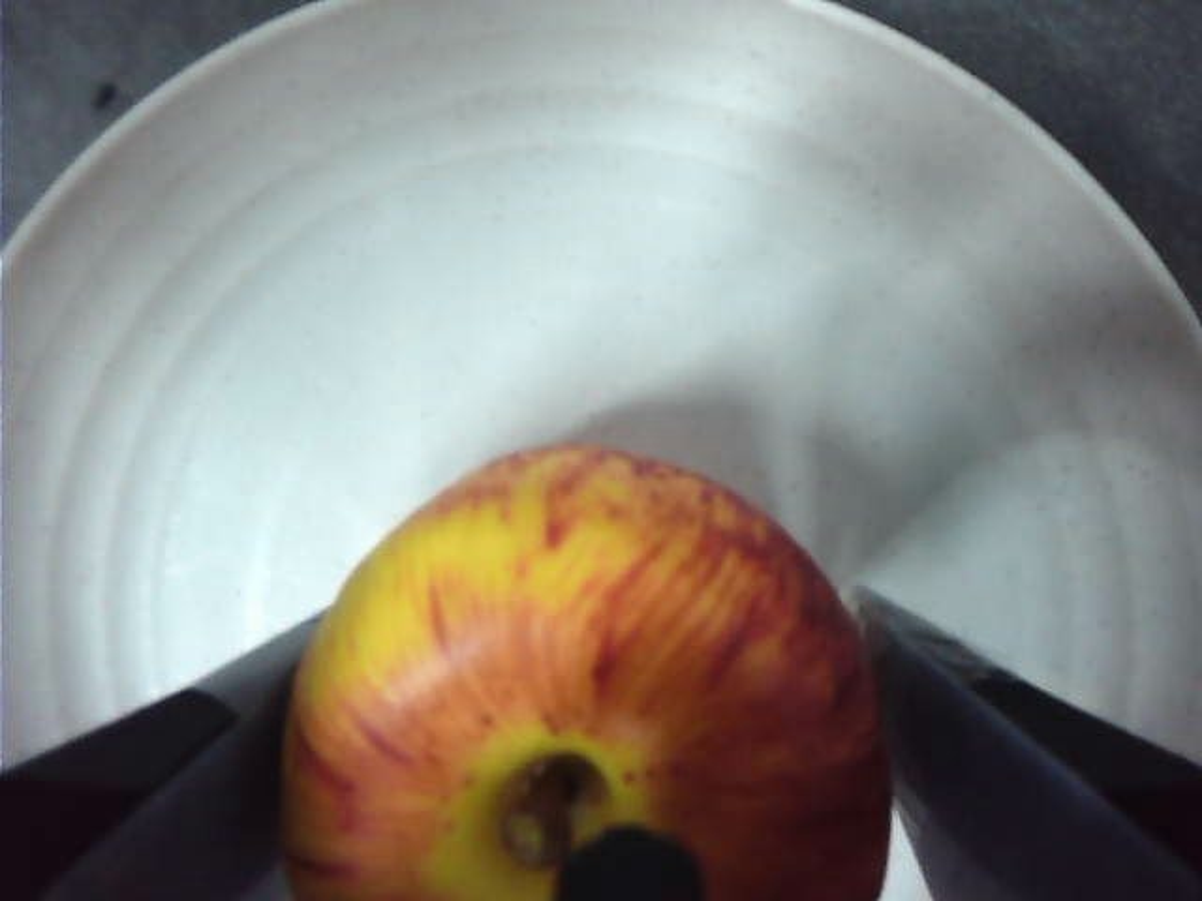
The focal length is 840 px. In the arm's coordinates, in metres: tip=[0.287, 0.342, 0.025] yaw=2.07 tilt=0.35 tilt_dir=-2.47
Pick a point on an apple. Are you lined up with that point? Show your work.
Apple: at (586, 646)
Where the gripper would land: (615, 611)
Gap right in the image ≈ 0.000 m
Gap up in the image ≈ 0.008 m, ignoring height (the point only appears below the landing spot because of the viewpoint)
Image right, in the arm's axes = (cos(yaw), sin(yaw)) = (cos(2.07), sin(2.07)) = (-0.479, 0.878)
Image up, in the arm's axes = (-sin(yaw), cos(yaw)) = (-0.878, -0.479)
Move = gap right × image right + gap up × image up = 0.000 × (-0.479, 0.878) + 0.008 × (-0.878, -0.479) = (-0.007, -0.004) m
Target = tip + move = (0.287, 0.342) + (-0.007, -0.004) = (0.280, 0.338) m
Distance to move = √((-0.007)² + (-0.004)²) = 0.008 m
Lined up (within 0.02 m)? 0.008 < 0.02, so yes
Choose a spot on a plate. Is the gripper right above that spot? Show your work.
Plate: at (406, 243)
Where the gripper would land: (615, 611)
Gap right in the image ≈ -0.037 m
Gap up in the image ≈ 0.060 m
Image right, in the arm's axes = (cos(yaw), sin(yaw)) = (cos(2.07), sin(2.07)) = (-0.479, 0.878)
Image up, in the arm's axes = (-sin(yaw), cos(yaw)) = (-0.878, -0.479)
Move = gap right × image right + gap up × image up = -0.037 × (-0.479, 0.878) + 0.060 × (-0.878, -0.479) = (-0.035, -0.061) m
Target = tip + move = (0.287, 0.342) + (-0.035, -0.061) = (0.252, 0.281) m
Distance to move = √((-0.035)² + (-0.061)²) = 0.070 m
Lined up (within 0.02 m)? 0.070 ≥ 0.02, so no
